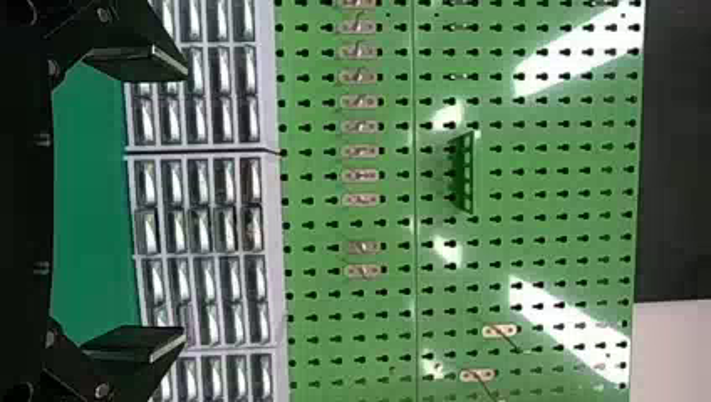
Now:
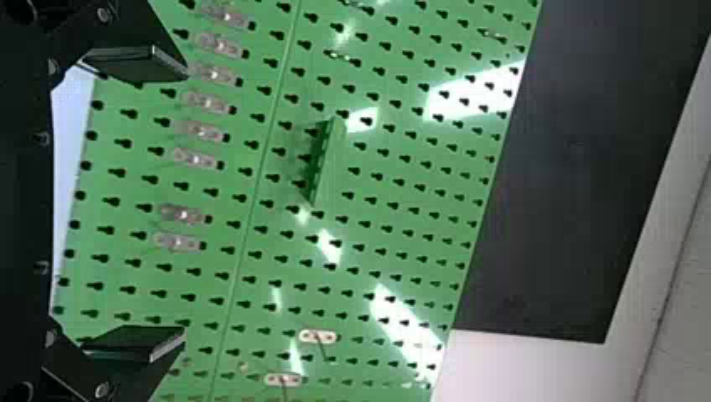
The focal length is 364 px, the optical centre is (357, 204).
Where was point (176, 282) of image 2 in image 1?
[370, 303]
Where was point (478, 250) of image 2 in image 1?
[643, 215]
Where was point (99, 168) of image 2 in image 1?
[295, 225]
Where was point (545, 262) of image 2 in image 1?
out of view
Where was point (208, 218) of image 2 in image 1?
[383, 245]
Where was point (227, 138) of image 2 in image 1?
[382, 175]
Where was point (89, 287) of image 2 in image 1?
[308, 319]
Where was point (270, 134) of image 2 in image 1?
[416, 162]
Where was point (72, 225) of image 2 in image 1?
[287, 273]
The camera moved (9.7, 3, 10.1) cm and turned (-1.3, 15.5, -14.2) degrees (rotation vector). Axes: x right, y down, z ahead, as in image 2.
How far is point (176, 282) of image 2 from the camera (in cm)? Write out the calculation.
Same point in image 1: (370, 303)
Lens distortion: small
Corrected for the turn = (370, 303) rotated by (1.3, -15.5, 14.2) degrees = (246, 285)
Shift in x = 246 - 176 = 70 px
Pixels from centre = 246 - 357 = -111 px
Depth = (focal length * move right - pixels from centre * move ahead) / shift = (364 * 9.7 - (-111) * 10.1) / 70 = (3530.8 - (-1121.1)) / 70 = 4651.9 / 70 = 66.5 cm
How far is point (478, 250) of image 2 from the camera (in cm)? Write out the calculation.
Same point in image 1: (643, 215)
Lens distortion: small
Corrected for the turn = (643, 215) rotated by (1.3, -15.5, 14.2) degrees = (501, 254)
Shift in x = 501 - 478 = 23 px
Pixels from centre = 501 - 357 = 144 px
Depth = (focal length * move right - pixels from centre * move ahead) / shift = (364 * 9.7 - 144 * 10.1) / 23 = (3530.8 - 1454.4) / 23 = 2076.4 / 23 = 90.3 cm
